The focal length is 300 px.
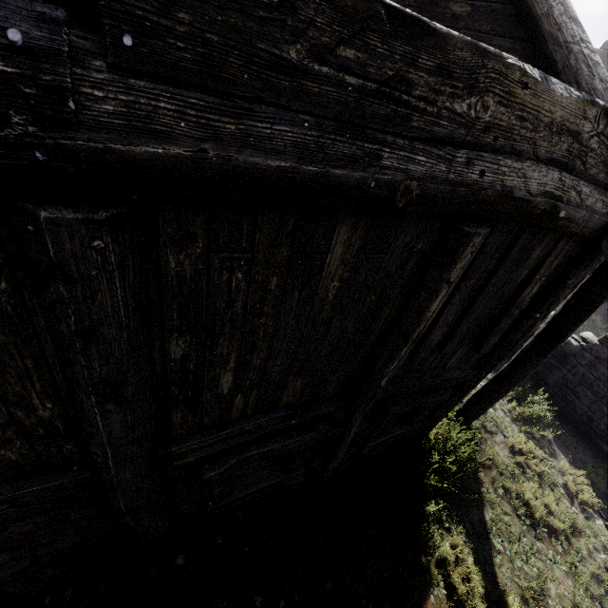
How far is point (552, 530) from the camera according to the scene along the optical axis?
662 cm

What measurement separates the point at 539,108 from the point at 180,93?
1968mm

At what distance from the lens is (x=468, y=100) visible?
153 centimetres

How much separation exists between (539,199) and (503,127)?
2.62 ft

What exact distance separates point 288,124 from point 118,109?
0.61m

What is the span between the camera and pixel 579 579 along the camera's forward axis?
19.5 feet

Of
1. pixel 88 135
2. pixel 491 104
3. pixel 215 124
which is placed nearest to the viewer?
pixel 88 135

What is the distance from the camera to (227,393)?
238 centimetres

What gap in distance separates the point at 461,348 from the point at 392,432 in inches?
85.8

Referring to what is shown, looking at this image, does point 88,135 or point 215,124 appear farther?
point 215,124

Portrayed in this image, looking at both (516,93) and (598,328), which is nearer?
(516,93)

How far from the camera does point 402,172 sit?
5.16ft

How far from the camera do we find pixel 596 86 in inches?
116

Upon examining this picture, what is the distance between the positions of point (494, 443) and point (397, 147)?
29.0 feet

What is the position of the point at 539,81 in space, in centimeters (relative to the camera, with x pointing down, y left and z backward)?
(-120, -126, -163)

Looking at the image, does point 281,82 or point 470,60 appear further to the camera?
point 470,60

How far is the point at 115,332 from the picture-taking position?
57.9 inches

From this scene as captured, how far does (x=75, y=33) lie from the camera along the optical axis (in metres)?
0.94

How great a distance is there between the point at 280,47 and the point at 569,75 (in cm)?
369

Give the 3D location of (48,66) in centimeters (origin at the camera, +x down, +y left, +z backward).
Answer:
(-70, 75, -90)

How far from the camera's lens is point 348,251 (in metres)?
1.91

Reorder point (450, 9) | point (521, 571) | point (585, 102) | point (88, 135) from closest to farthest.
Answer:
point (88, 135), point (585, 102), point (450, 9), point (521, 571)

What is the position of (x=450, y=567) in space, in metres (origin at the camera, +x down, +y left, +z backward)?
(4.33, -2.41, -5.00)
